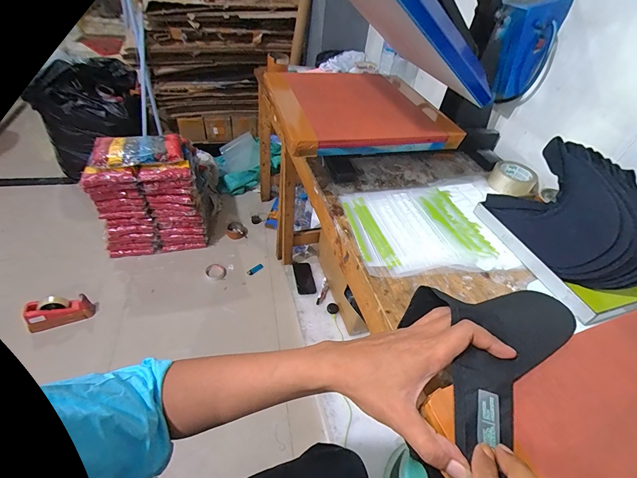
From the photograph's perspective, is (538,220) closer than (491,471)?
No

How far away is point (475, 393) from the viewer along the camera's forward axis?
280mm

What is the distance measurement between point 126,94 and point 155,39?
12.59 inches

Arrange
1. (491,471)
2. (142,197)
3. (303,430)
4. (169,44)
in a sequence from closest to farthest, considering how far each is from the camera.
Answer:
(491,471) < (303,430) < (142,197) < (169,44)

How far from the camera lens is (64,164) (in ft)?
5.00

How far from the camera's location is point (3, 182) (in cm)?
144.9

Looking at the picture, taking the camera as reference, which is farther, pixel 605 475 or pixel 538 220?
pixel 538 220

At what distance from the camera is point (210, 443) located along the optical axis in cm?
96.9

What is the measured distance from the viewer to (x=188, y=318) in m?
1.28

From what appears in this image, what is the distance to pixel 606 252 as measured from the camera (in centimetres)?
54.5

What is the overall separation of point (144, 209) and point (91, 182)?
197 millimetres

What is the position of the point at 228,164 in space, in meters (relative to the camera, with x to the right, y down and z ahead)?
(-0.527, -0.437, 1.868)

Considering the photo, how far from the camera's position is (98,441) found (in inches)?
11.02

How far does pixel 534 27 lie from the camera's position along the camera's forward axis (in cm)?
67.7

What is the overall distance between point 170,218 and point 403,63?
1.11 metres

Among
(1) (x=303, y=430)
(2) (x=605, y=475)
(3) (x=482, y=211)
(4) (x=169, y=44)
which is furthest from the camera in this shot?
(4) (x=169, y=44)

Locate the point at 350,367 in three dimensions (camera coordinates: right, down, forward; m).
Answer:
(0.031, 0.125, 0.311)

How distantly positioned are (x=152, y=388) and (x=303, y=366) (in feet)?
0.58

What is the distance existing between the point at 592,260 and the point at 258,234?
1344 millimetres

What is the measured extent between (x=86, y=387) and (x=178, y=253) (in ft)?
4.08

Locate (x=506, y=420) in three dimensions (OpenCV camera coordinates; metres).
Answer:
(0.157, 0.152, 0.266)

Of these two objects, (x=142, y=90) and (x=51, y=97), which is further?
(x=142, y=90)

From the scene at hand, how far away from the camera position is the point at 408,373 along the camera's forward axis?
295 millimetres
